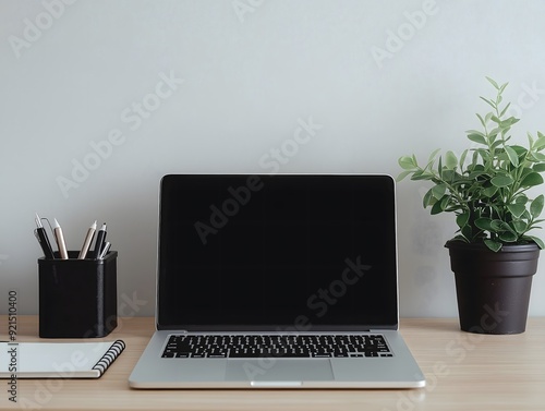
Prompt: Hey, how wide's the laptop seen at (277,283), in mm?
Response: 313

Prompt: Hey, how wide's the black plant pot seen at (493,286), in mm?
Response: 113

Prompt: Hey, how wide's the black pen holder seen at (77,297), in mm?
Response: 112

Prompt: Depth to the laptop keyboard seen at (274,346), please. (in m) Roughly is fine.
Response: 1.23

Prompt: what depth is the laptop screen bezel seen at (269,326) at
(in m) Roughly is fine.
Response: 1.32

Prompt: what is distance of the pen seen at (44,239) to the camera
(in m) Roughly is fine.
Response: 1.32

